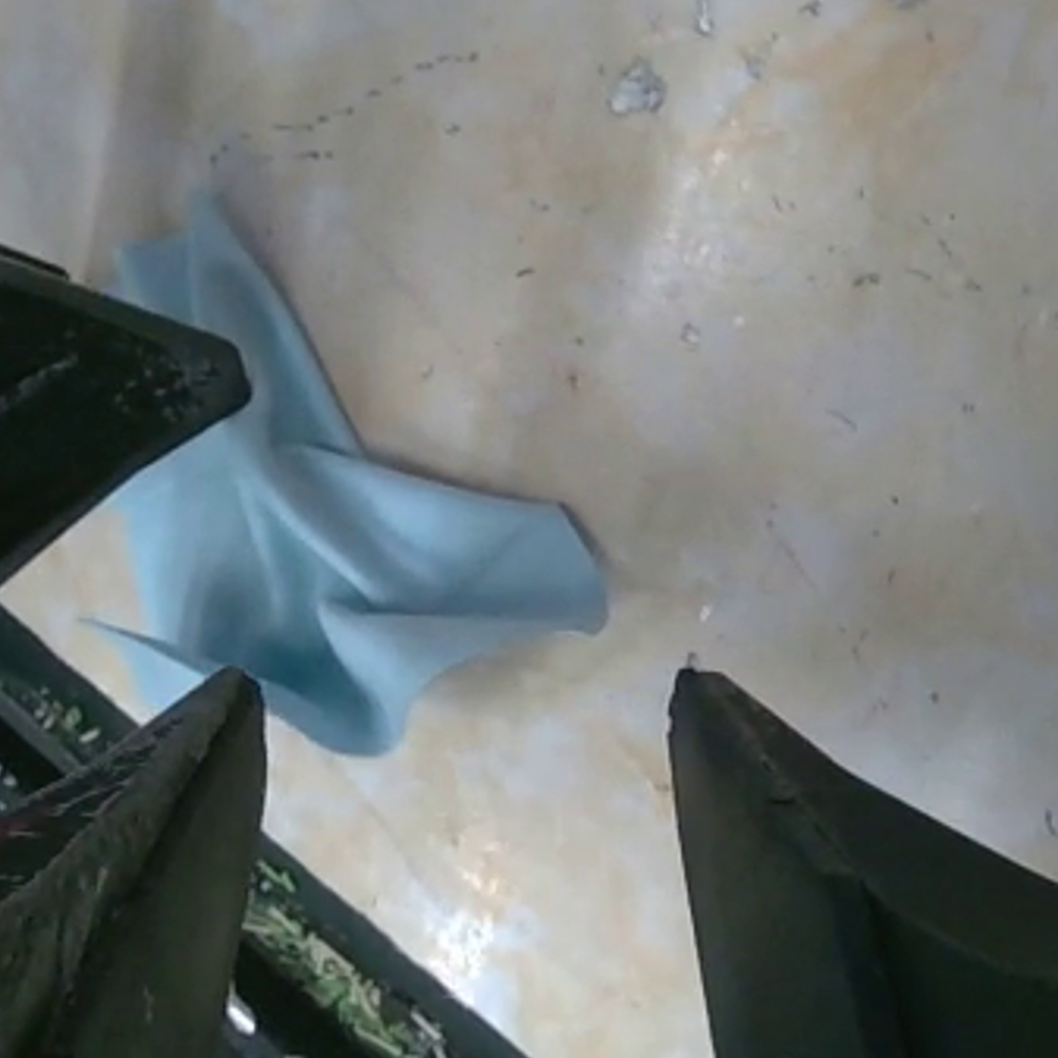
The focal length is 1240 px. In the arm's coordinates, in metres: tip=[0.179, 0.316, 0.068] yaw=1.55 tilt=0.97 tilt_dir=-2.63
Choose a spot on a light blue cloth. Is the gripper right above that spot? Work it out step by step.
Light blue cloth: at (299, 563)
Spot straight below the gripper: (693, 629)
Gap right in the picture ≈ -0.074 m
Gap up in the picture ≈ 0.006 m
Picture right, in the arm's axes = (cos(yaw), sin(yaw)) = (cos(1.55), sin(1.55)) = (0.021, 1.000)
Picture up, in the arm's axes = (-sin(yaw), cos(yaw)) = (-1.000, 0.021)
Move = gap right × picture right + gap up × picture up = -0.074 × (0.021, 1.000) + 0.006 × (-1.000, 0.021) = (-0.008, -0.074) m
Target = tip + move = (0.179, 0.316) + (-0.008, -0.074) = (0.171, 0.242) m
Distance to move = √((-0.008)² + (-0.074)²) = 0.074 m
Lined up (within 0.02 m)? 0.074 ≥ 0.02, so no
